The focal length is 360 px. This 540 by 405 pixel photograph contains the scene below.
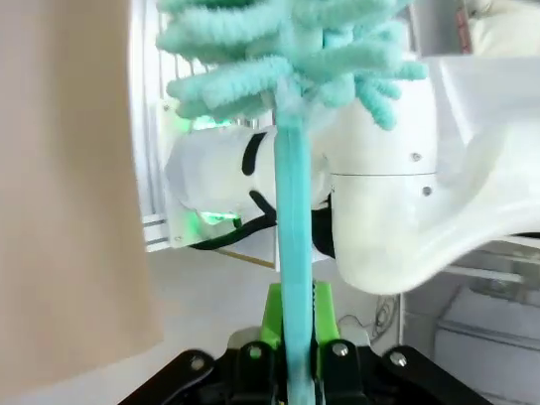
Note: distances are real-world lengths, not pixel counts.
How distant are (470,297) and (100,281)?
3.469 meters

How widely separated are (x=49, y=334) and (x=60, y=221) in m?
0.125

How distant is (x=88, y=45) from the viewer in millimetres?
332

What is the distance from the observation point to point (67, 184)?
335 mm

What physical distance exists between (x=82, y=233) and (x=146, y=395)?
31.4cm

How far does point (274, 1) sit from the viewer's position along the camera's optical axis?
0.289 ft

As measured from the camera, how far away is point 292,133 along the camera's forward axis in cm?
9.8

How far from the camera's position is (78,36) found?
1.058 ft

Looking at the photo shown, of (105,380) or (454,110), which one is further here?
(105,380)

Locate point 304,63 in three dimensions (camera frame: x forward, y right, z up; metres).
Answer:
(0.091, 0.009, 0.037)

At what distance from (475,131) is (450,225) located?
417 mm

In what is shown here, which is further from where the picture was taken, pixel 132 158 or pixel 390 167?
pixel 132 158

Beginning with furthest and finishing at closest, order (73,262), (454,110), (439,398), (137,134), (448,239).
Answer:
1. (454,110)
2. (137,134)
3. (73,262)
4. (448,239)
5. (439,398)

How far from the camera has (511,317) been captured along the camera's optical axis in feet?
8.733

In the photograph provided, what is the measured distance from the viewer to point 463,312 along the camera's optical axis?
9.887ft

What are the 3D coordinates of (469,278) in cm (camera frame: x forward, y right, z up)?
(304.7, 191.4, -72.4)

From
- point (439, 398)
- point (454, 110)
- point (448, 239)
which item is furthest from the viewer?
point (454, 110)

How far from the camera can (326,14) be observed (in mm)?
86

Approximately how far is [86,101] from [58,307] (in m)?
0.222

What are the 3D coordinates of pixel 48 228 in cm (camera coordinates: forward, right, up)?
(32.3, -22.9, -2.6)

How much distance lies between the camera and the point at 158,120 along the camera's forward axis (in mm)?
538

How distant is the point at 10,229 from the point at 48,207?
0.047 meters

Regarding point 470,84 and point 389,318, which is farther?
point 389,318
